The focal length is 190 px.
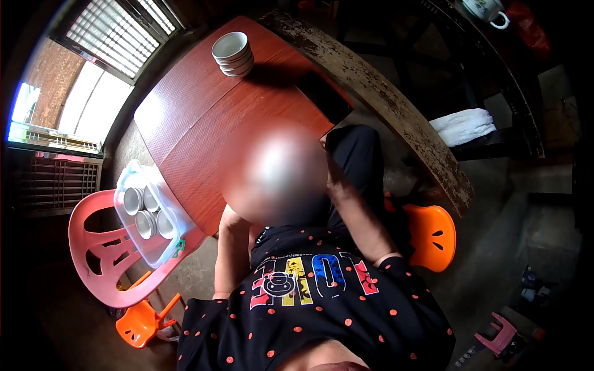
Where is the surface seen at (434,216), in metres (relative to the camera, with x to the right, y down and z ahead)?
(0.539, 0.124, 0.595)

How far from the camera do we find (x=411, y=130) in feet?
1.716

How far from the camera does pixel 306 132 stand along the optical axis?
49.7cm

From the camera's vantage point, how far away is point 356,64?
52.3 cm

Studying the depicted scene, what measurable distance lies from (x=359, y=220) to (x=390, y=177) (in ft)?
2.800

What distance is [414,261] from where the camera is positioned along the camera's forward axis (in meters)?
0.722

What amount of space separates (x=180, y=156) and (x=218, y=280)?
38.8cm

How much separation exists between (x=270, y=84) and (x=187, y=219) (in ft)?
1.652

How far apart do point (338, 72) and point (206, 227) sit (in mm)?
629

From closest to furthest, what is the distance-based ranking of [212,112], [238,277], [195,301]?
[195,301] < [238,277] < [212,112]

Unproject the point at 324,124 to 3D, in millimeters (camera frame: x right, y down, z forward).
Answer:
(74, -164, 497)

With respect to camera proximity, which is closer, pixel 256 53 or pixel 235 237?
pixel 235 237

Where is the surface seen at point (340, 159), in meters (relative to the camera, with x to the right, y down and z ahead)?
(0.114, -0.067, 0.497)

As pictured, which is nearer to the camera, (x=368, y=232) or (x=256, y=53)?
(x=368, y=232)

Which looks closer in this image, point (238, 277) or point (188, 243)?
point (238, 277)

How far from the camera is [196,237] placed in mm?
627

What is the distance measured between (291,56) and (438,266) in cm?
95.7

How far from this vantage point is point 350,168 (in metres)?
0.476

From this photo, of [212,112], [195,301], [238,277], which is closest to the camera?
[195,301]

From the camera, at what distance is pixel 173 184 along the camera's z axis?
1.670ft

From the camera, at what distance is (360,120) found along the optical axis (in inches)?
41.31

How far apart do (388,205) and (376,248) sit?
0.530m

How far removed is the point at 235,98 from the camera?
50.0 cm
